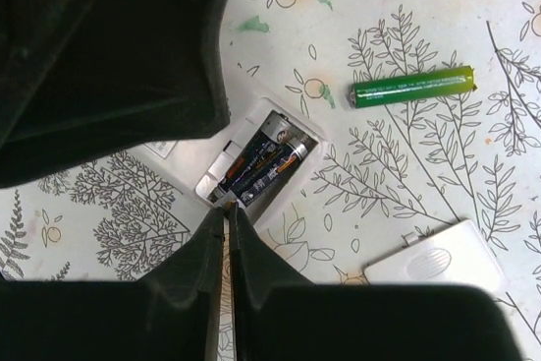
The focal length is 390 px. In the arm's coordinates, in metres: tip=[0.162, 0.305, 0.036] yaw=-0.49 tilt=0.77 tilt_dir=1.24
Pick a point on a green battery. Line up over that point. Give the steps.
Green battery: pixel (444, 83)
Going straight down, the gripper lands at: (234, 204)
Offset right in the image ≈ 0.080 m
Offset up in the image ≈ 0.050 m
Image right, in the arm's axes = (cos(yaw), sin(yaw)) = (cos(-0.49), sin(-0.49)) = (0.882, -0.471)
Image up, in the arm's axes = (-sin(yaw), cos(yaw)) = (0.471, 0.882)
Move = offset right × image right + offset up × image up = 0.080 × (0.882, -0.471) + 0.050 × (0.471, 0.882) = (0.094, 0.006) m
Goal = tip + move = (0.162, 0.305) + (0.094, 0.006) = (0.256, 0.311) m
Length of the move = √(0.094² + 0.006²) = 0.094 m
Lined up before the move (within 0.02 m)? 0.094 ≥ 0.02, so no
